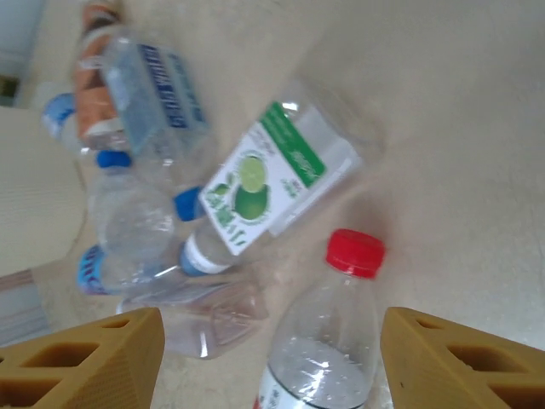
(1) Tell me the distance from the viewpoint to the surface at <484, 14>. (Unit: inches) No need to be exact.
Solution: 6 in
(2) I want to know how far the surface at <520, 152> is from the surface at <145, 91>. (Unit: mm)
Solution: 241 mm
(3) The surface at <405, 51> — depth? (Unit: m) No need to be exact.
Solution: 0.18 m
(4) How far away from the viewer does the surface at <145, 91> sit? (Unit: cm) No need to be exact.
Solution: 25 cm
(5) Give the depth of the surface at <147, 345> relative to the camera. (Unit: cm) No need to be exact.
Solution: 8 cm
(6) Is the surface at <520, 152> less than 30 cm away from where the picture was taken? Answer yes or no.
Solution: yes
